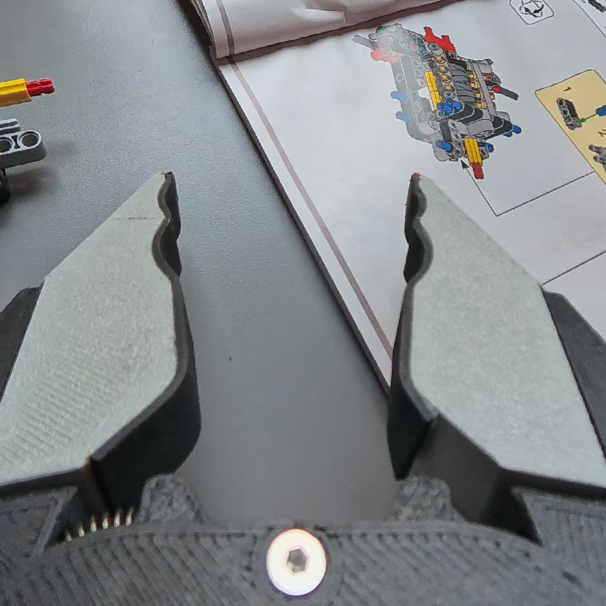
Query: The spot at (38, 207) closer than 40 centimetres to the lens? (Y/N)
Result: Y.
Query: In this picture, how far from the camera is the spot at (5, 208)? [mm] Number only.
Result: 160
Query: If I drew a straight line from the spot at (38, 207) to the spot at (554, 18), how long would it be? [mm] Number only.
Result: 234
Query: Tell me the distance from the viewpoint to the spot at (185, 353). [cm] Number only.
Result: 8.1
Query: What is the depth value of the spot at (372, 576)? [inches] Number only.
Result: 2.1
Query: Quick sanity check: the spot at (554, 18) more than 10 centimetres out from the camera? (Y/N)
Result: Y.
